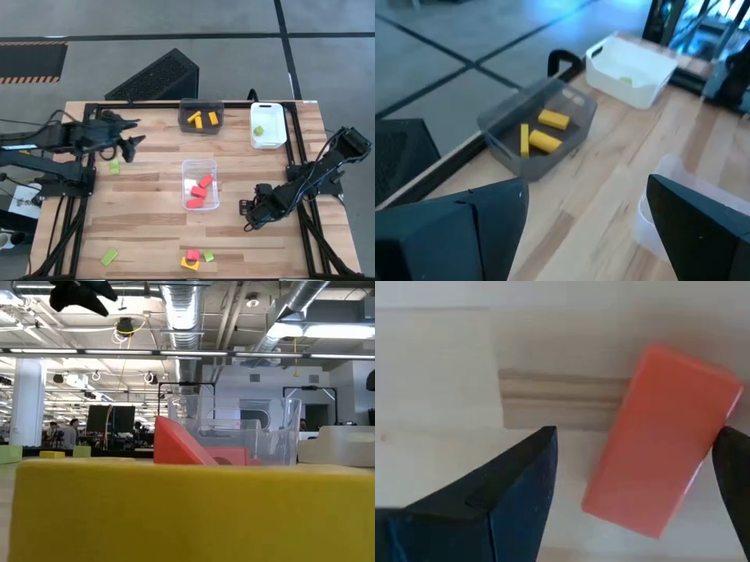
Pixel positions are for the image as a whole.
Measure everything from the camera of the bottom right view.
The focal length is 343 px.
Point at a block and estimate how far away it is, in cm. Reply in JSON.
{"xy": [662, 440], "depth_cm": 10.6}
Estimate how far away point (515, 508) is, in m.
0.072
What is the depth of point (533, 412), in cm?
12.3
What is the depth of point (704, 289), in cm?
10.5
